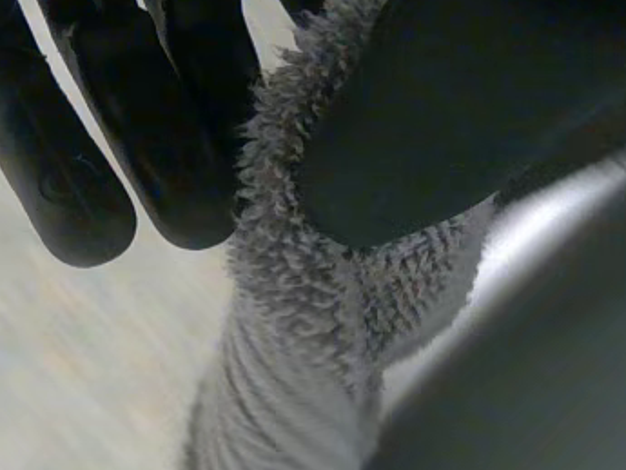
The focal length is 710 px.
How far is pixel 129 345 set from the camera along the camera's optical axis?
0.60m

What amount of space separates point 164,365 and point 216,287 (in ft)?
0.26

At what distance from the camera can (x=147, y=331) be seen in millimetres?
600

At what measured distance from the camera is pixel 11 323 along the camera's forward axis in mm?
573

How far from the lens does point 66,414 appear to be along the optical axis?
1.908 feet

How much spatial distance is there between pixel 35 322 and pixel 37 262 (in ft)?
0.16

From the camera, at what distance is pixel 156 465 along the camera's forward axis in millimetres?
598

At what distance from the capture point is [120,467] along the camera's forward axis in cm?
59.1

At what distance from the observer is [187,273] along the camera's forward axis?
2.003 ft

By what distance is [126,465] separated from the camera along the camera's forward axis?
59.2 cm

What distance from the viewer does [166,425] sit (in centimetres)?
60.1

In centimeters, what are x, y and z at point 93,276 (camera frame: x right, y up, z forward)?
(-18.5, -3.5, 59.1)

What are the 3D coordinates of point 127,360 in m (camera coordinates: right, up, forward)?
(-0.157, -0.106, 0.595)

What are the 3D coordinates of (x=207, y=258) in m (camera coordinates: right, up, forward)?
(-0.092, -0.021, 0.614)
